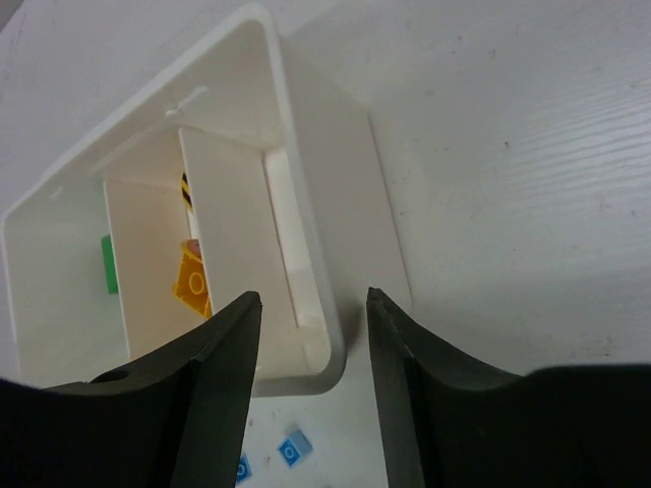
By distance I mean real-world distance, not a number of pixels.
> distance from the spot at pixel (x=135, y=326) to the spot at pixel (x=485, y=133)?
23 cm
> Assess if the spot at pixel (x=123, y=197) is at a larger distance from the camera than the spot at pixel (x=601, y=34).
yes
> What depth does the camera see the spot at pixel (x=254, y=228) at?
24 cm
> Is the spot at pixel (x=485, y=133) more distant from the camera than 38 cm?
no
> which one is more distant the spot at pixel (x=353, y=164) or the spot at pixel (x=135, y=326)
the spot at pixel (x=135, y=326)
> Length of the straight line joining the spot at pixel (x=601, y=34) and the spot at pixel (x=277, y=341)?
21 cm
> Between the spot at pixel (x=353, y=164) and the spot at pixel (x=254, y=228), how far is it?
8 cm
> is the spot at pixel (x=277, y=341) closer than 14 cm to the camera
no
